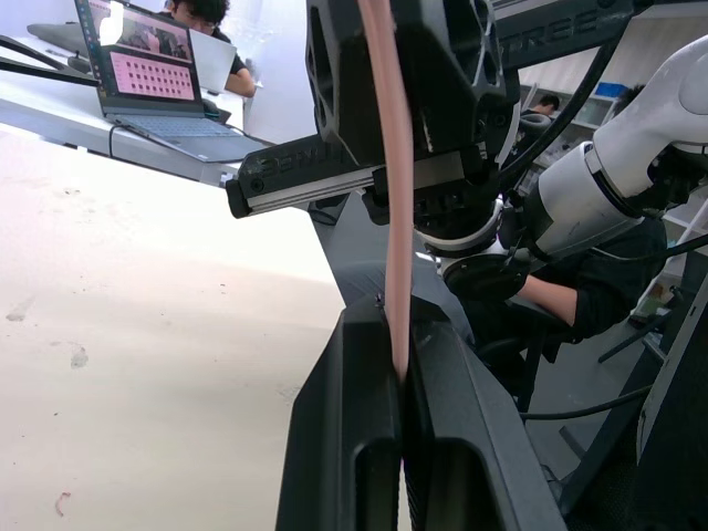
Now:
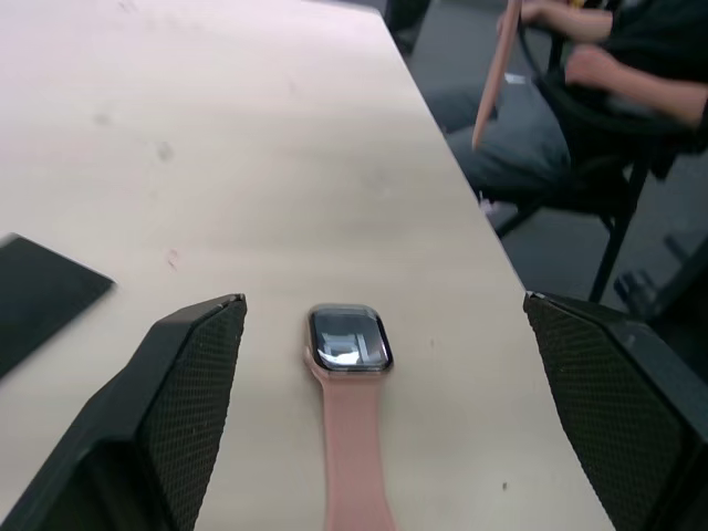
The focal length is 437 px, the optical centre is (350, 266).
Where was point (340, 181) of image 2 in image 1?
[258, 397]
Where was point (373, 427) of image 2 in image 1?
out of view
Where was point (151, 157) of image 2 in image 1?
[62, 366]
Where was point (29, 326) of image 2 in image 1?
out of view
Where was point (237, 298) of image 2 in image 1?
on the gripper
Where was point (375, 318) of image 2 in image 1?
out of view
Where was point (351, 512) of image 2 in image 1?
out of view
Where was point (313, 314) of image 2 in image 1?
out of view
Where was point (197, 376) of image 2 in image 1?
on the gripper
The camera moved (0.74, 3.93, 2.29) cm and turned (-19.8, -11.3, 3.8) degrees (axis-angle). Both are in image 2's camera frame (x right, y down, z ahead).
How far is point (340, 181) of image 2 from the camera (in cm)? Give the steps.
Same point in image 1: (258, 397)
Lens distortion: small
With the camera's turn undone = (258, 397) rotated by (19.8, 11.3, -3.8) degrees = (352, 244)
Disparity in y = 244 − 181 = 63 px
Pixels from centre = 244 − 266 = -22 px
Depth = (focal length × move down − pixels from centre × move ahead) / disparity = (437 × 3.93 − (-22) × 2.29) / 63 = (1717.41 − (-50.38)) / 63 = 1767.79 / 63 = 28.1 cm
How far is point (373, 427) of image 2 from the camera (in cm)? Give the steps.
Same point in image 1: out of view, so can't triangulate
Depth by eye ≈ 16.8 cm
